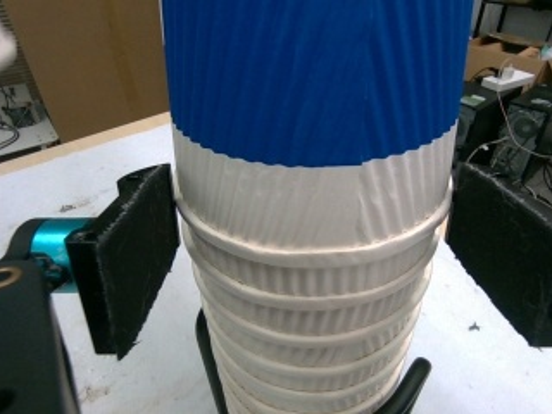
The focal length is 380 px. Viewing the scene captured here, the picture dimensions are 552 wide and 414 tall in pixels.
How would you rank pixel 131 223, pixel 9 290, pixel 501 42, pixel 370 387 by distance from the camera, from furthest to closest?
1. pixel 501 42
2. pixel 370 387
3. pixel 131 223
4. pixel 9 290

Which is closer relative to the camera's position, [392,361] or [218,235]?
[218,235]

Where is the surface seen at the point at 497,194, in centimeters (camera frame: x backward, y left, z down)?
(-8.7, -5.2, -0.3)

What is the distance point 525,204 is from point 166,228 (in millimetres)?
87

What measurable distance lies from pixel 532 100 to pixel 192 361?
1660 millimetres

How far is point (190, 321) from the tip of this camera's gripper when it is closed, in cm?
23.1

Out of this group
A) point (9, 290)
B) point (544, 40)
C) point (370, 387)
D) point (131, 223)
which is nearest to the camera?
point (9, 290)

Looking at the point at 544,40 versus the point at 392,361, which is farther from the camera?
the point at 544,40

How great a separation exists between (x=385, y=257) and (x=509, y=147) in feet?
5.50

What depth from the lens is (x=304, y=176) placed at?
0.214ft

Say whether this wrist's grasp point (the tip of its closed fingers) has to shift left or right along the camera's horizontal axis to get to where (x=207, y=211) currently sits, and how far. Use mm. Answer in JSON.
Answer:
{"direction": "left", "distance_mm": 25}

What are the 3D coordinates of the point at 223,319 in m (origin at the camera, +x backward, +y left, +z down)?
(-0.098, 0.014, 0.030)

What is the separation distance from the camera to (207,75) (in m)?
0.06

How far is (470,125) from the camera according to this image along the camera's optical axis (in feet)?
4.56

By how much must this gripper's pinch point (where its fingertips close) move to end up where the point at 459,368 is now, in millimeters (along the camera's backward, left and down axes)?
(-156, -123, 109)

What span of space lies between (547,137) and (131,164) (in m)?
1.59

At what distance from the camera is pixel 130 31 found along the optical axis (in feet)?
5.39

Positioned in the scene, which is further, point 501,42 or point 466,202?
point 501,42

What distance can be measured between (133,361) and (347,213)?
0.893ft

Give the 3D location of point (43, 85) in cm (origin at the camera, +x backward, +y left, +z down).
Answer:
(-161.4, 99.6, -52.3)

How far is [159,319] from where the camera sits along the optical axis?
313mm

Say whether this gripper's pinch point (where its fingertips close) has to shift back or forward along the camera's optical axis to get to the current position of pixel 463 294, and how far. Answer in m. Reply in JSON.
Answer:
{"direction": "forward", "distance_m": 0.210}

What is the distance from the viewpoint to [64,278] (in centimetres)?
8.0

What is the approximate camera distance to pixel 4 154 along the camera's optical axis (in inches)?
66.67

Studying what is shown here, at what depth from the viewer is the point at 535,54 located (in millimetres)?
2079

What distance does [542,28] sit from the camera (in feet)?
8.24
